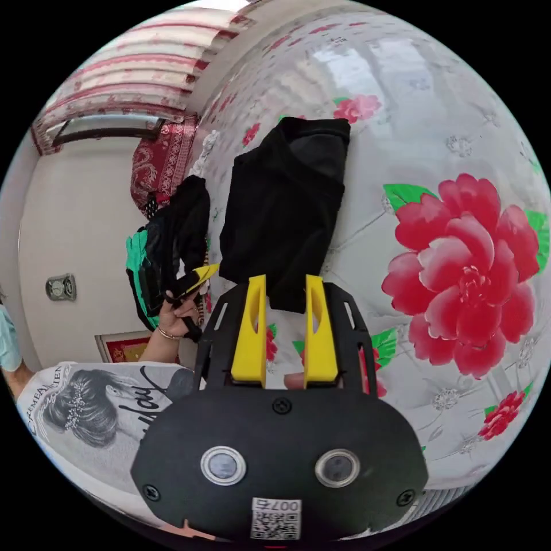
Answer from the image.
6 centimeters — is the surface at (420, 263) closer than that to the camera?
No.
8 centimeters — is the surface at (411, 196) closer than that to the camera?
No.
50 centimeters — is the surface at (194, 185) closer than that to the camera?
No.
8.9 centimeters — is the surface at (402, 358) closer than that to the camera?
No.
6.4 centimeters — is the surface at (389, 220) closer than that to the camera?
No.
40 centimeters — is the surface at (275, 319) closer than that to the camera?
Yes.
